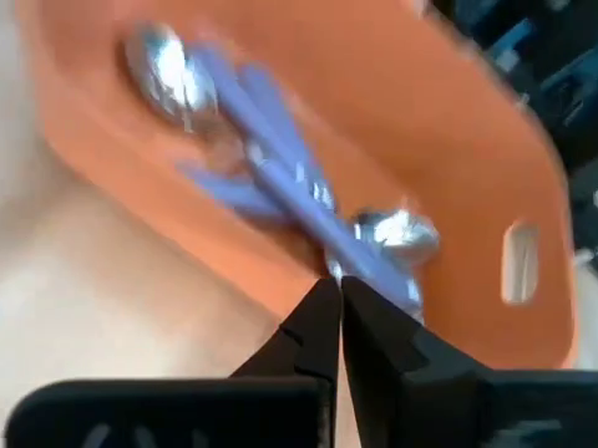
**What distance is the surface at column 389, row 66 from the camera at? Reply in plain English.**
From the viewpoint of this photo, the surface at column 389, row 66 is 198 mm away.

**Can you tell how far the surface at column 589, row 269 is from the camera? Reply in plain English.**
The depth of the surface at column 589, row 269 is 346 mm.

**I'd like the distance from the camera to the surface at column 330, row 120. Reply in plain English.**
The depth of the surface at column 330, row 120 is 225 mm.

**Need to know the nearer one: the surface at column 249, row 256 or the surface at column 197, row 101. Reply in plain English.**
Checking the surface at column 249, row 256 against the surface at column 197, row 101, the one with less depth is the surface at column 249, row 256.

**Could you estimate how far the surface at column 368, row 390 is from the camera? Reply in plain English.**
The range from the camera to the surface at column 368, row 390 is 76 mm.

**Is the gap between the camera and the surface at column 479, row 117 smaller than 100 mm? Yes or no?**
No

